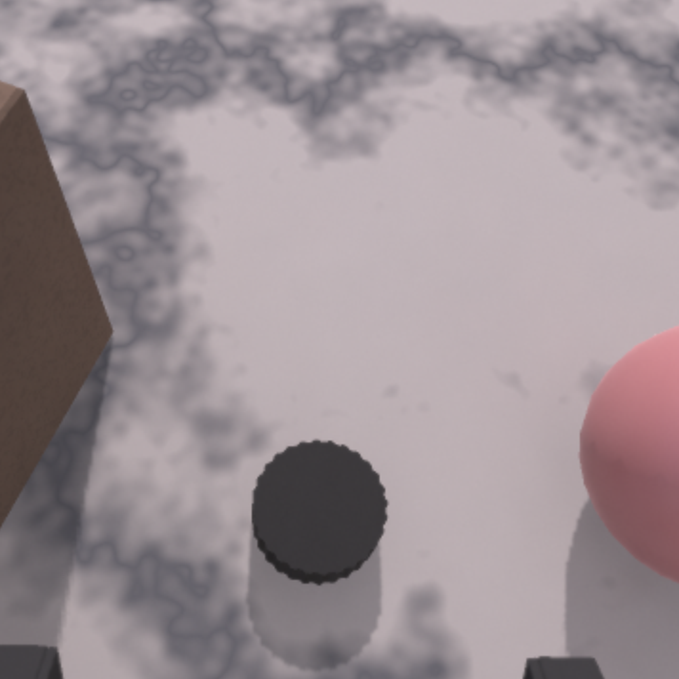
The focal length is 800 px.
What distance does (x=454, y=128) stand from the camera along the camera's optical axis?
24.3 centimetres

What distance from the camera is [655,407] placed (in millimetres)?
157

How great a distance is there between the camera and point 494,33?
0.261 meters

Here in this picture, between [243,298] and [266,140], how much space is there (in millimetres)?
53

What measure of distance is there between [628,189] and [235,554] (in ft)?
0.498

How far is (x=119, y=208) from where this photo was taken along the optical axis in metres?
0.220

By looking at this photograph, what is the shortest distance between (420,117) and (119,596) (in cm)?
15.9

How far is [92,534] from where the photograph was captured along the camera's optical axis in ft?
0.592

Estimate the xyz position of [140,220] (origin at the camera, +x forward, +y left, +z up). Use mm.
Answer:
(219, 55, 33)

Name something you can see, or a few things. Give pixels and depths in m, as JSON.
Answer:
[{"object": "cap", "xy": [317, 512], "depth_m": 0.174}]

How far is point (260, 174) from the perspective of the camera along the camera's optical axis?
22.9cm

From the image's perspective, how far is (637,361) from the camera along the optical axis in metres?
0.168

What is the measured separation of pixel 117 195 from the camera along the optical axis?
0.222 m

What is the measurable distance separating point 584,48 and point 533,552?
162 millimetres

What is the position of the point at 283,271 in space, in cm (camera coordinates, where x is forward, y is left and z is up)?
(21.6, 1.5, 1.8)
